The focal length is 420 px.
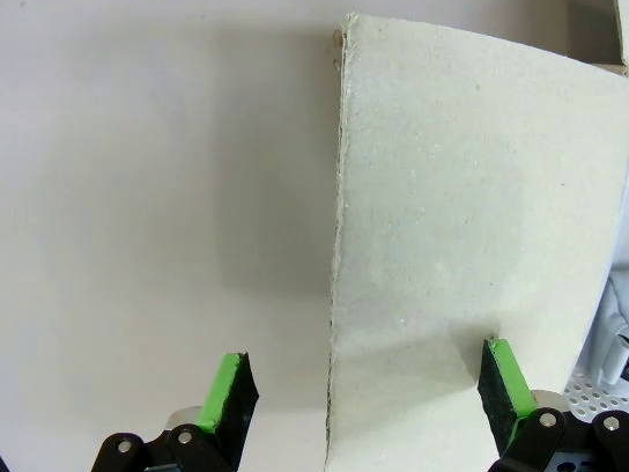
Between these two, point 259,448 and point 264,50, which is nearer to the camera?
point 264,50

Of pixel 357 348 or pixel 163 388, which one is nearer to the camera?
pixel 357 348

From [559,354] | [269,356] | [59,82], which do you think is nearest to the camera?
[559,354]

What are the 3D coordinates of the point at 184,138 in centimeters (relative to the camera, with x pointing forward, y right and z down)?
(22.3, -7.3, -5.4)

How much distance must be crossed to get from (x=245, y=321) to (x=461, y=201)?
7.32 inches

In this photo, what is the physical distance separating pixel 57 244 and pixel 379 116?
0.229 m

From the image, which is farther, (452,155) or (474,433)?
(474,433)

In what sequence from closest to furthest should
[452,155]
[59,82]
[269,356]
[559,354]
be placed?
[452,155] < [559,354] < [59,82] < [269,356]

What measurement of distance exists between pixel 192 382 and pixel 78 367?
0.298 ft

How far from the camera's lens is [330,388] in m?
0.136

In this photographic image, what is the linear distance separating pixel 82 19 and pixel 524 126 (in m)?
0.232

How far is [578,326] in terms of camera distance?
13.9 centimetres

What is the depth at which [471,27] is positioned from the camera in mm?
213

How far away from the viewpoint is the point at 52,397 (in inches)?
10.98

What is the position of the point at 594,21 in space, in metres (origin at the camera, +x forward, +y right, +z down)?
(0.213, 0.189, -0.147)

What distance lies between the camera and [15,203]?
0.225 m

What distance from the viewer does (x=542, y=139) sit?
111 mm

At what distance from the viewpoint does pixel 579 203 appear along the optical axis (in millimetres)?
120

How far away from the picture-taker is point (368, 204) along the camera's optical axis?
0.372 ft

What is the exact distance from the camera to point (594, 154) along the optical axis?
0.377 ft

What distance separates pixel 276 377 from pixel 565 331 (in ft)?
0.661

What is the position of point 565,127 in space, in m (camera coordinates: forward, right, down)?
(0.111, 0.078, -0.034)

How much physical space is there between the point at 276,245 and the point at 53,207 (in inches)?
5.73
